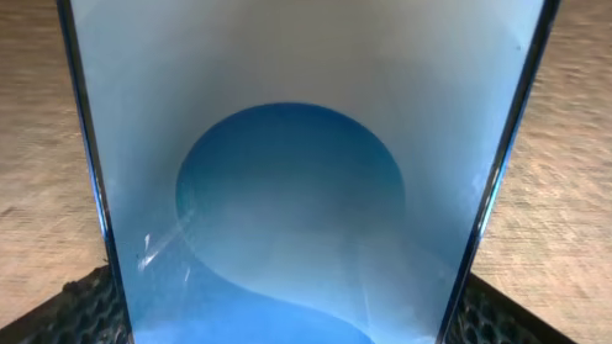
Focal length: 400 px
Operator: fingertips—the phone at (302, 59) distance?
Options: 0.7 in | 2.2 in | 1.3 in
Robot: 2.2 in
